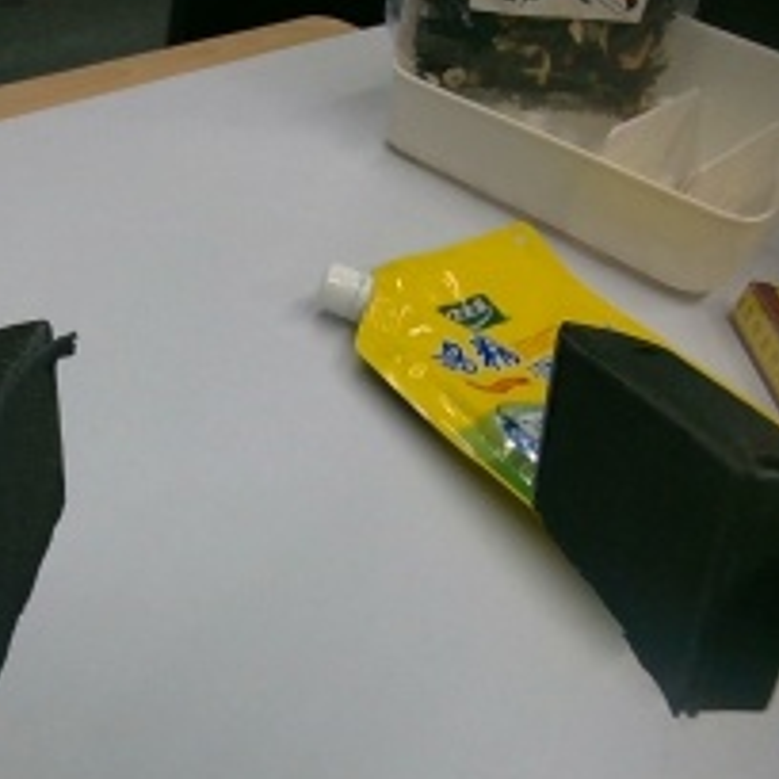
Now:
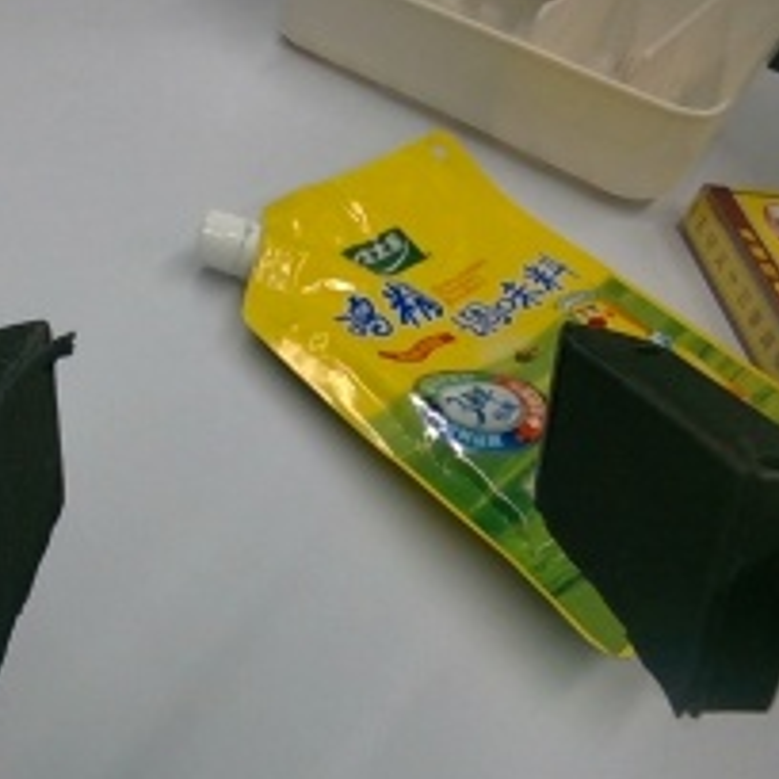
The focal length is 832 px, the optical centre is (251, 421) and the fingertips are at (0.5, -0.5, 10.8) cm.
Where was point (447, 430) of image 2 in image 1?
[523, 442]
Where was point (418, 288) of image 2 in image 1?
[499, 341]
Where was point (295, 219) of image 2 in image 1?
[399, 279]
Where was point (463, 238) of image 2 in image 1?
[539, 308]
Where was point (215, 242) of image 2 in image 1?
[336, 289]
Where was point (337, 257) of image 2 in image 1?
[433, 312]
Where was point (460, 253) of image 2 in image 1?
[536, 319]
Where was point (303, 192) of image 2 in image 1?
[405, 260]
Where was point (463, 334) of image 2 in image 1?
[537, 379]
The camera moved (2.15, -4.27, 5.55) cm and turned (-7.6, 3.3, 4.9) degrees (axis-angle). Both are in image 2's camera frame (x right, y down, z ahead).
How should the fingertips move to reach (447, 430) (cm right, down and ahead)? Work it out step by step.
Same point in image 1: (523, 442)
Lens distortion: small
Corrected for the turn = (523, 442) rotated by (7.6, -3.3, -4.9) degrees = (469, 311)
Disparity in y = 311 − 430 = -119 px
Pixels from centre = 311 − 421 = -110 px
Depth = (focal length × move down − pixels from centre × move ahead) ÷ disparity = (832 × (-4.27) − (-110) × 5.55) ÷ (-119) = (-3552.64 − (-610.5)) ÷ (-119) = -2942.14 ÷ (-119) = 24.7 cm
Right of the camera = (x − centre x) × depth ÷ focal length = (447 − 251) × 24.7 ÷ 832 = 5.8 cm
Down from the camera = (y − centre y) × depth ÷ focal length = (430 − 421) × 24.7 ÷ 832 = 0.3 cm
From the fingertips = (right, down, depth) − fingertips = (5.8, 0.3, 24.7) − (0.5, -0.5, 10.8) = (5.3, 0.8, 13.9) cm
Would closing now pinch that exact spot? no
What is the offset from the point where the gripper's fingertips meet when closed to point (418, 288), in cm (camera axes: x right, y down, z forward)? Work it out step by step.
Same point in image 1: (499, 341)
Lens distortion: small
Corrected for the turn = (499, 341) rotated by (7.6, -3.3, -4.9) degrees = (440, 210)
Disparity in y = 210 − 288 = -78 px
Pixels from centre = 210 − 421 = -211 px
Depth = (focal length × move down − pixels from centre × move ahead) ÷ disparity = (832 × (-4.27) − (-211) × 5.55) ÷ (-78) = (-3552.64 − (-1171.05)) ÷ (-78) = -2381.59 ÷ (-78) = 30.5 cm
Right of the camera = (x − centre x) × depth ÷ focal length = (418 − 251) × 30.5 ÷ 832 = 6.1 cm
Down from the camera = (y − centre y) × depth ÷ focal length = (288 − 421) × 30.5 ÷ 832 = -4.9 cm
From the fingertips = (right, down, depth) − fingertips = (6.1, -4.9, 30.5) − (0.5, -0.5, 10.8) = (5.6, -4.4, 19.7) cm
Would closing now pinch that exact spot? no
